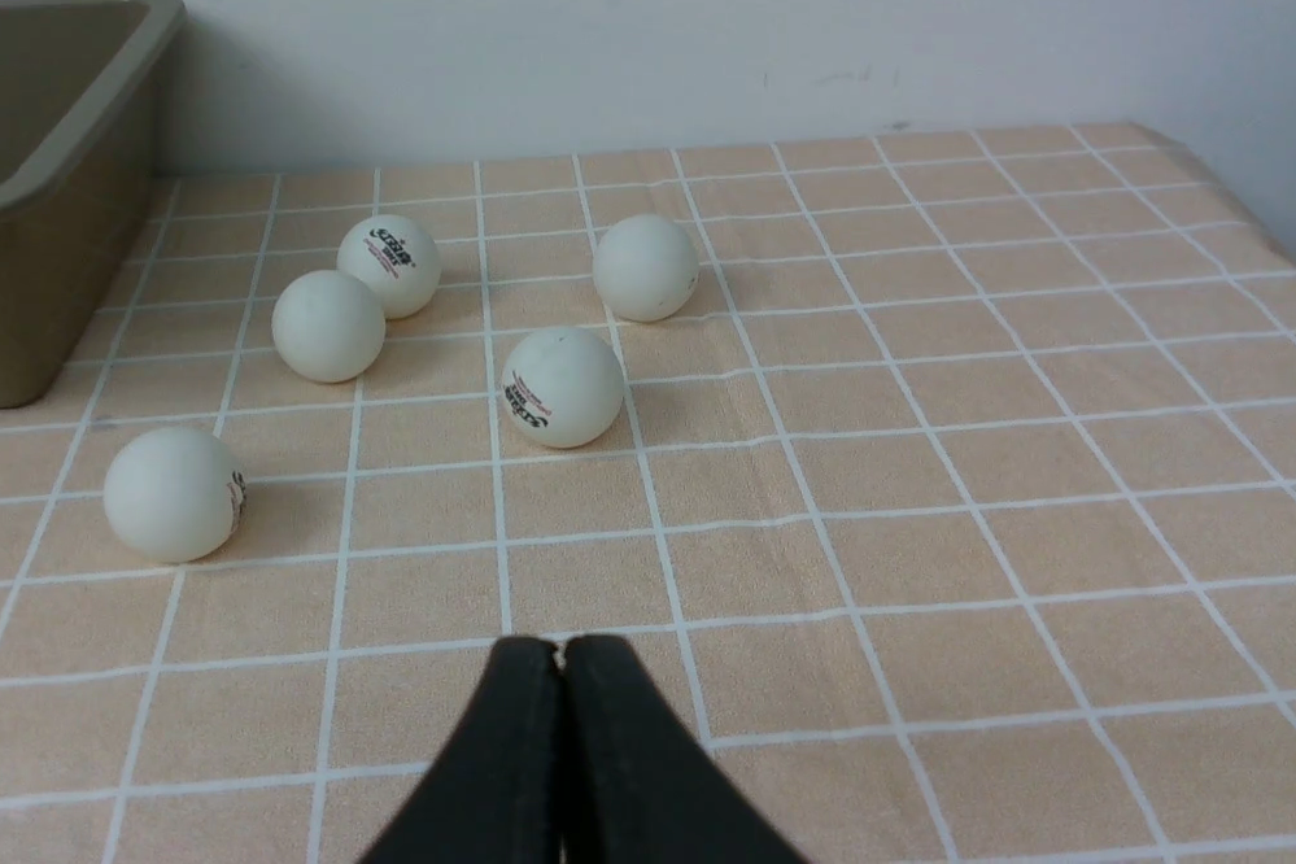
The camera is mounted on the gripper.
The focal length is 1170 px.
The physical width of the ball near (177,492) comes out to 4 centimetres.
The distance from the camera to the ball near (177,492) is 33 centimetres.
